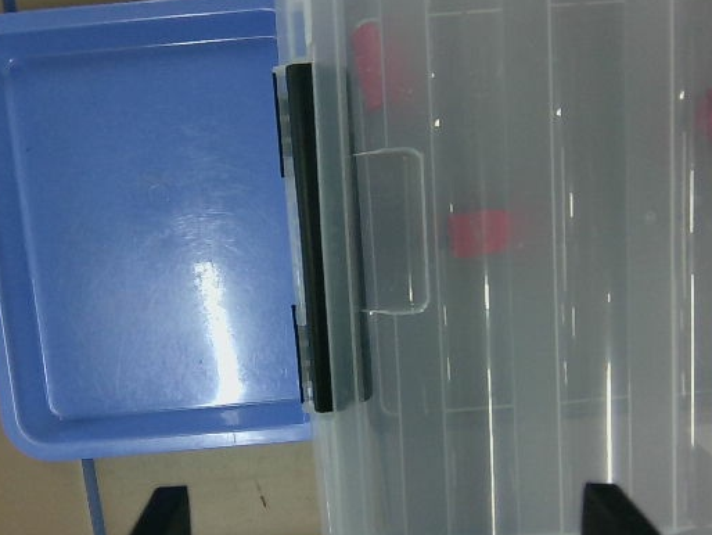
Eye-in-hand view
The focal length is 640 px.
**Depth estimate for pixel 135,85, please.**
48.1 cm

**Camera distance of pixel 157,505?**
13.4 cm

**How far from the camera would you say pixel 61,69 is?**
47.8 cm

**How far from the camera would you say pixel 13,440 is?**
48.1 cm

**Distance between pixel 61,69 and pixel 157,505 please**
43.7 cm

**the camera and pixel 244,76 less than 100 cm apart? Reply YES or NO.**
YES

